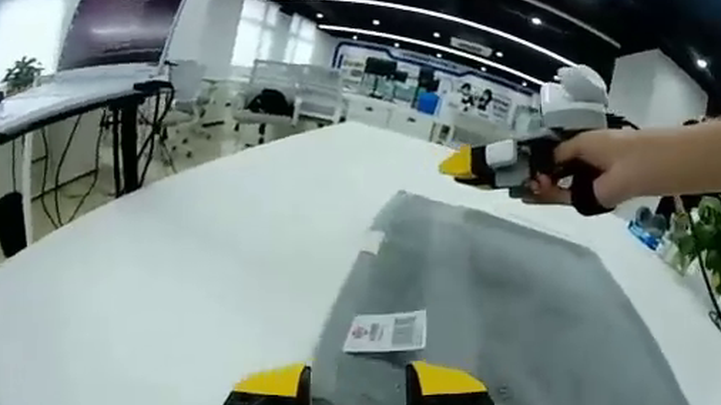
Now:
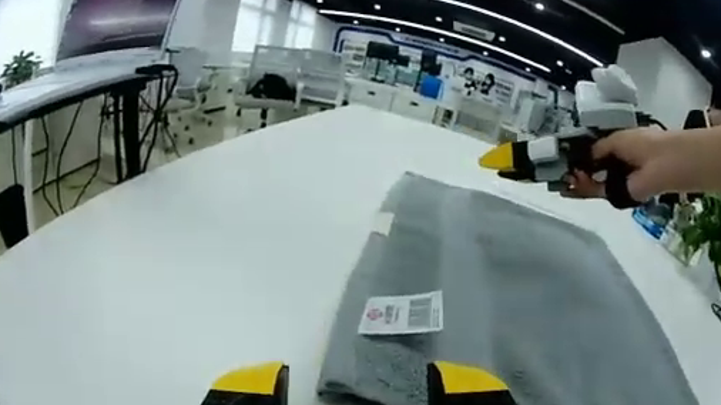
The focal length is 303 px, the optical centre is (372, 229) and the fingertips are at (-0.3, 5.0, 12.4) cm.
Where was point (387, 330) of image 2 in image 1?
[371, 347]
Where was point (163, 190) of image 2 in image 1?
[161, 204]
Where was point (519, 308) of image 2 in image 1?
[507, 325]
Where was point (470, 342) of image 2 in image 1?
[455, 360]
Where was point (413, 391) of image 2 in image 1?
out of view
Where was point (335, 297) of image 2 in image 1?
[322, 315]
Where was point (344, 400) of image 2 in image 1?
out of view
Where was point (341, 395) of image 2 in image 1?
out of view
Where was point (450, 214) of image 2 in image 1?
[441, 232]
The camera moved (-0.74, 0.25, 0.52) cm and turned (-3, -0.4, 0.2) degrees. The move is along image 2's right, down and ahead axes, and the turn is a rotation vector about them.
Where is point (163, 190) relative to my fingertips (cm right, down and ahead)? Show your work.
Match in image 1: (161, 204)
Lens distortion: too large to triangulate
Depth by eye ≈ 25.5 cm
Right of the camera ≈ -21.4 cm
Down from the camera ≈ -4.0 cm
Offset = (right, down, depth) − fingertips = (-21.4, -4.0, 25.5) − (-0.3, 5.0, 12.4) = (-21.1, -9.0, 13.1) cm
Is that point where the fingertips would close? no
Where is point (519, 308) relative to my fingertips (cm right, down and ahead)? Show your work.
Match in image 1: (507, 325)
Lens distortion: too large to triangulate
Depth by eye ≈ 22.5 cm
Right of the camera ≈ 12.3 cm
Down from the camera ≈ 6.6 cm
Offset = (right, down, depth) − fingertips = (12.3, 6.6, 22.5) − (-0.3, 5.0, 12.4) = (12.6, 1.6, 10.1) cm
Is that point where the fingertips would close? no
